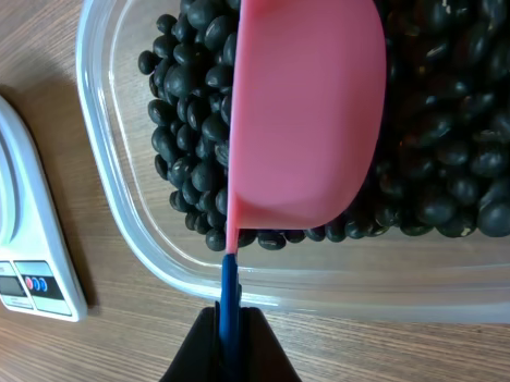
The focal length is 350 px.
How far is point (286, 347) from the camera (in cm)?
20.3
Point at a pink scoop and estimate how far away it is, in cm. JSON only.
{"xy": [310, 70], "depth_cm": 8.5}
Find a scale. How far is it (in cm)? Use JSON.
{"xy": [24, 257], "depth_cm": 31.0}
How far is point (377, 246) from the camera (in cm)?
15.9
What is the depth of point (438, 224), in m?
0.095
